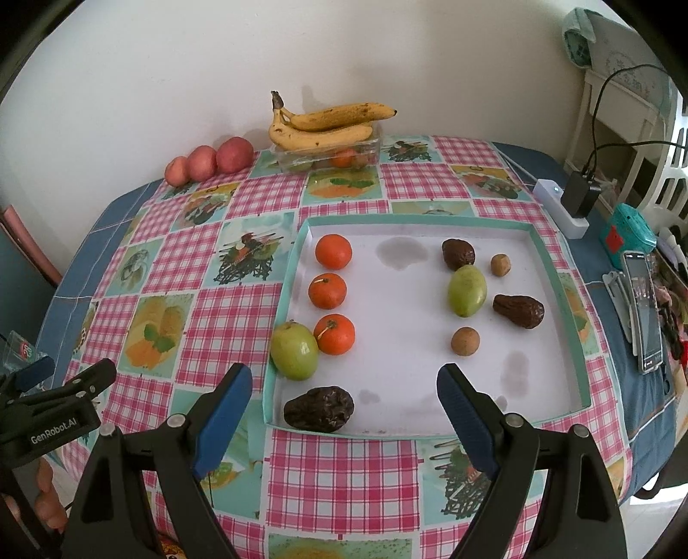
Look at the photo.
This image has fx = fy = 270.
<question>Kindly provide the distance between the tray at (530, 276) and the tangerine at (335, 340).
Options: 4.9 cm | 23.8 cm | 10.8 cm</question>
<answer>23.8 cm</answer>
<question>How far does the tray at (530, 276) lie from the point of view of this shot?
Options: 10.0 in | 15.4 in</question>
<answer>10.0 in</answer>
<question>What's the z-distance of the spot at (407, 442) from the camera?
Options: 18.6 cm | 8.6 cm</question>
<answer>18.6 cm</answer>
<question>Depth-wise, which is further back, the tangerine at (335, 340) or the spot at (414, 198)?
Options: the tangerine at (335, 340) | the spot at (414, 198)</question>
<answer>the spot at (414, 198)</answer>
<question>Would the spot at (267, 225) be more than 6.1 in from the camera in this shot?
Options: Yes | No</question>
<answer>Yes</answer>
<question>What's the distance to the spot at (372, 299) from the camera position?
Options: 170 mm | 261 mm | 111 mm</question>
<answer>261 mm</answer>
